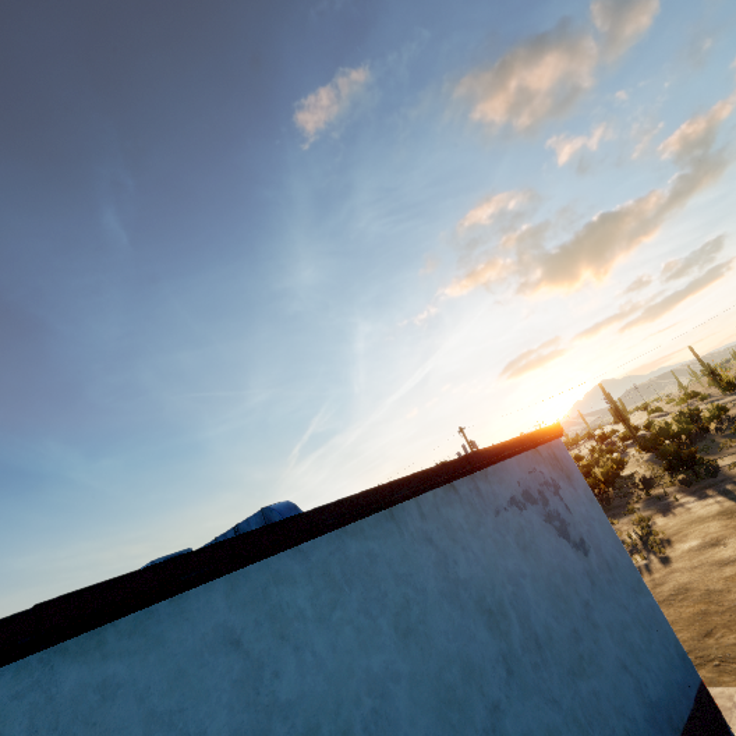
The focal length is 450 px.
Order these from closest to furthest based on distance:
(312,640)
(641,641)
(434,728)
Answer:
1. (312,640)
2. (434,728)
3. (641,641)

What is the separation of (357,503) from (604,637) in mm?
4266

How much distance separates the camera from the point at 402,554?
4.89 metres

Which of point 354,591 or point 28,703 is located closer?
point 28,703

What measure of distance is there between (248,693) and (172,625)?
783mm

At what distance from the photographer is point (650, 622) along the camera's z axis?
23.6 ft

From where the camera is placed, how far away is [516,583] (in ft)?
19.0

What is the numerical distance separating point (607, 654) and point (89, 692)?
245 inches

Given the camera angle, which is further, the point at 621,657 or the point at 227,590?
the point at 621,657

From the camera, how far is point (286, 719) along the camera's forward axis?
3.41 meters

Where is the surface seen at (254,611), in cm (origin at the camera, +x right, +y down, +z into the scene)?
(-95, 202, 365)

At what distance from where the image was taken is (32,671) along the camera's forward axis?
265 centimetres

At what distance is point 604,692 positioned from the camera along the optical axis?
577cm

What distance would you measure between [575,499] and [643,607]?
1789 mm

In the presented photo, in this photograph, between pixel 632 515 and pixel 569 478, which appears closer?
pixel 569 478

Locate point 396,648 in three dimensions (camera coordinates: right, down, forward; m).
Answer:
(0.25, 2.68, 4.29)

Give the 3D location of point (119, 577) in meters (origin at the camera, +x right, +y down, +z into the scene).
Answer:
(-1.79, 1.52, 3.09)

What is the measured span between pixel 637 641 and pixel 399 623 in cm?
447

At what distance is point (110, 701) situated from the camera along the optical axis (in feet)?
9.23

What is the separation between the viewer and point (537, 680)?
5184 mm

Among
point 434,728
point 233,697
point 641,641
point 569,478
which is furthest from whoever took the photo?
point 569,478

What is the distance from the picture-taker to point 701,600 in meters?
11.9

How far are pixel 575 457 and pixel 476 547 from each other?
206 ft
